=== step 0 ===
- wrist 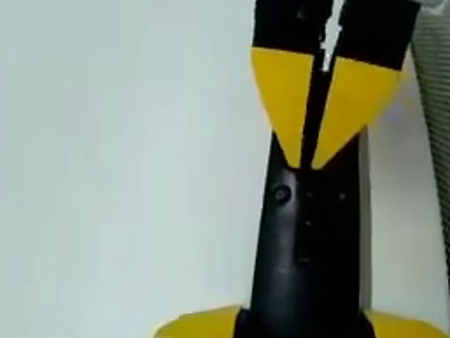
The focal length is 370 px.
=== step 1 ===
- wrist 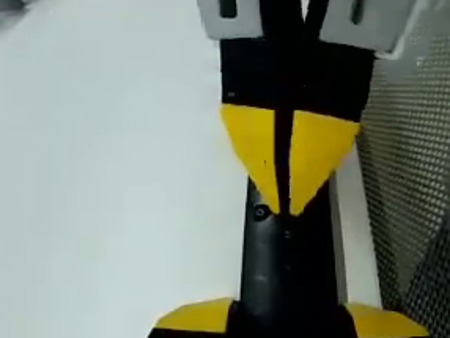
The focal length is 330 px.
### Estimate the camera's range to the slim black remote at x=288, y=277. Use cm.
12.6

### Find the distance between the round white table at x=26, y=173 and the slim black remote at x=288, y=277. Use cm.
18.7

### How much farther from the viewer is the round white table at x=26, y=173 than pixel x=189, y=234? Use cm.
4.3

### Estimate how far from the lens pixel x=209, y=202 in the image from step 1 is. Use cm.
17.1

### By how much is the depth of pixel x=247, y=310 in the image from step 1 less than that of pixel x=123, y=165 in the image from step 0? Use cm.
6.2

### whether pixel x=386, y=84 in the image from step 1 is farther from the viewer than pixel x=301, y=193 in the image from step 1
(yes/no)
yes

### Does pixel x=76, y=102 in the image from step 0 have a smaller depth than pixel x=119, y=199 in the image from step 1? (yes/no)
no

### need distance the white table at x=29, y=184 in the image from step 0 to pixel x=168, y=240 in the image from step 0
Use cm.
9.5

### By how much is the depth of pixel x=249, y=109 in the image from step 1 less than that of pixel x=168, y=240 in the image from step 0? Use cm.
4.5

